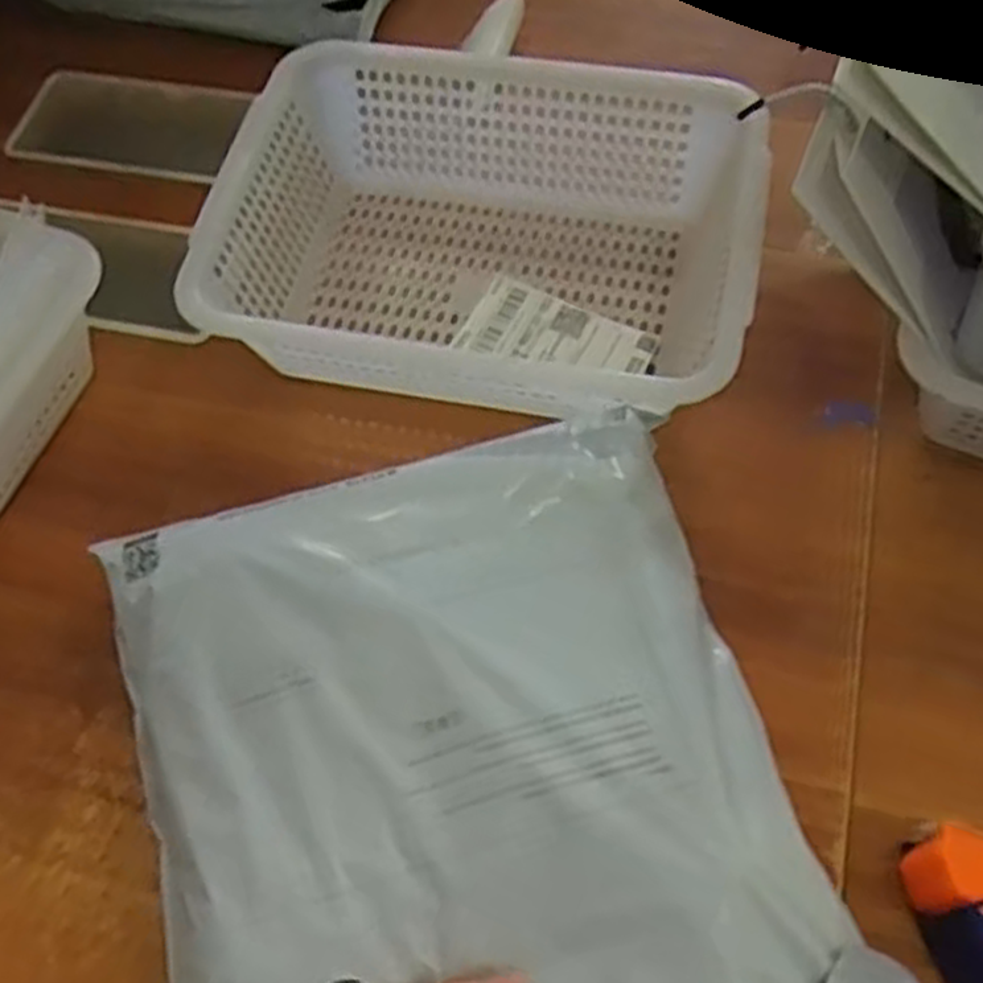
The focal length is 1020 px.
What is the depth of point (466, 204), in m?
0.652
